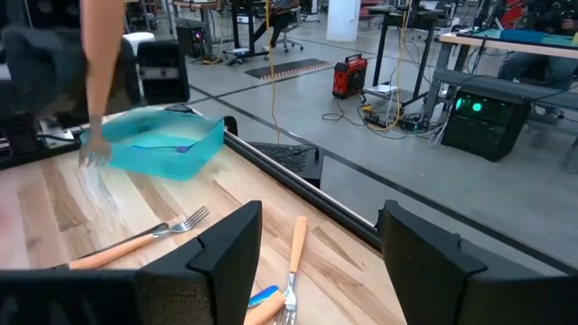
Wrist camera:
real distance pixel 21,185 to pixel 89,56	0.57 m
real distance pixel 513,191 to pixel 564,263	0.63 m
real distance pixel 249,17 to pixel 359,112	2.66 m
